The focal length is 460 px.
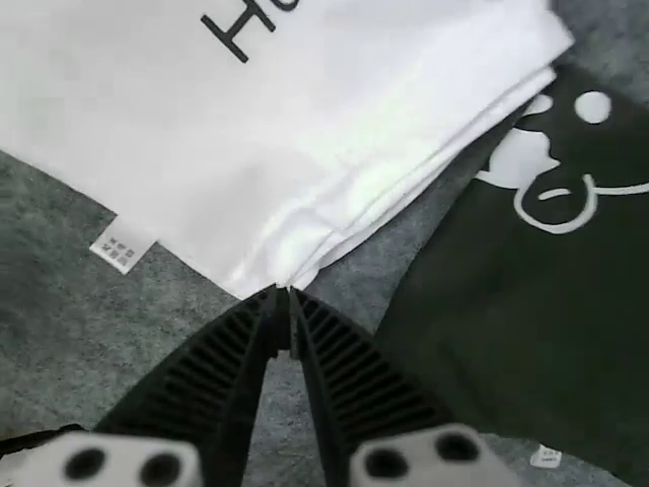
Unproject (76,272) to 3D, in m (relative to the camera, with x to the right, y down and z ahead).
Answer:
(-0.111, 0.016, 0.212)

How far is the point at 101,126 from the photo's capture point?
0.585 ft

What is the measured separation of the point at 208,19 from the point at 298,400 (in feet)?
0.599

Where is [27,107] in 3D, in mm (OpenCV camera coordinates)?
(-110, -49, 175)

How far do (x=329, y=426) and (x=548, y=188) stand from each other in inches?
5.00

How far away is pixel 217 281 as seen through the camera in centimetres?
20.3

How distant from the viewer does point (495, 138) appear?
0.559ft

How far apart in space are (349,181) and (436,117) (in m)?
0.038

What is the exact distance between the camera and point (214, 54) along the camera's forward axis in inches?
6.45

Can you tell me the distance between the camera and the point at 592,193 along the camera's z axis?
0.168 m

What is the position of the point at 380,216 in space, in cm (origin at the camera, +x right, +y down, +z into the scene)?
(2.4, -0.8, 17.8)

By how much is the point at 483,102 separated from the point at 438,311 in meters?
0.085

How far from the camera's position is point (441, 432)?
8.0 centimetres

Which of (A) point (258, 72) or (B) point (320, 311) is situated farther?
(A) point (258, 72)

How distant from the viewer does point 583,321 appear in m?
0.187

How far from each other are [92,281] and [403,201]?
14.5 centimetres

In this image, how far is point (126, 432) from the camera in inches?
3.17

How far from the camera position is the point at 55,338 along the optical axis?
0.754 ft

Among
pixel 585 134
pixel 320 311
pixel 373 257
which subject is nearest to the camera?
pixel 320 311

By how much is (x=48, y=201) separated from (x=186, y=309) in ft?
0.246

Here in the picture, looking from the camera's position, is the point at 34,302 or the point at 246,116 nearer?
the point at 246,116

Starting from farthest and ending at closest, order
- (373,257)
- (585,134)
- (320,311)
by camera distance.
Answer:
(373,257)
(585,134)
(320,311)

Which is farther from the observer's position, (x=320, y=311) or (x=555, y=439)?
(x=555, y=439)
